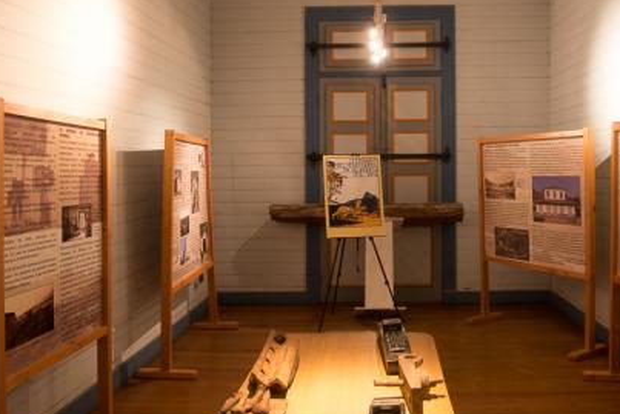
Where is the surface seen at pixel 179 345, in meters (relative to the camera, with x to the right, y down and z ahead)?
(-1.05, 1.12, 5.05)

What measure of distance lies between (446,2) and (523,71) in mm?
1086

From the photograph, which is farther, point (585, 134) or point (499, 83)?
point (499, 83)

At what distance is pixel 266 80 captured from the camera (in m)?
6.23

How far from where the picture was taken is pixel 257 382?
211 cm

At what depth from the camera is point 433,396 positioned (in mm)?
1995

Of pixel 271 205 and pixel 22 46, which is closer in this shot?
pixel 22 46

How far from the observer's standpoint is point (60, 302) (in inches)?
115

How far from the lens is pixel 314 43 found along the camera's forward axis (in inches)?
241

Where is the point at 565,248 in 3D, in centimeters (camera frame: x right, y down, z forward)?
(205, 33, 461)

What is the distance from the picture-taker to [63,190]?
2.92 m

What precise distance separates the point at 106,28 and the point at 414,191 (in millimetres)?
3463

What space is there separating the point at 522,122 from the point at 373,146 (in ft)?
5.22

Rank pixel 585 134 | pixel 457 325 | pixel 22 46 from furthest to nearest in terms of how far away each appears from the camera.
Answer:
1. pixel 457 325
2. pixel 585 134
3. pixel 22 46

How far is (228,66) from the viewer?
626cm

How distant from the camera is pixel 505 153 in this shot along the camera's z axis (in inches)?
201

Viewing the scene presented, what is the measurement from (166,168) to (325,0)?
9.64ft

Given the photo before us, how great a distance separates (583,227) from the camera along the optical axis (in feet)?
14.5

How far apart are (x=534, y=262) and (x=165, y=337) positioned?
2.99 metres

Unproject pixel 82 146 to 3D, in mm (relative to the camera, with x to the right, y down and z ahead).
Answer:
(-1137, -310, 3079)

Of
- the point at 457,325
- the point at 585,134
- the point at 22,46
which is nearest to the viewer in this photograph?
the point at 22,46

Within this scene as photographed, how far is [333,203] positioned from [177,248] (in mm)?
1455

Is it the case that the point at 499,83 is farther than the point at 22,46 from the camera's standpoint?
Yes
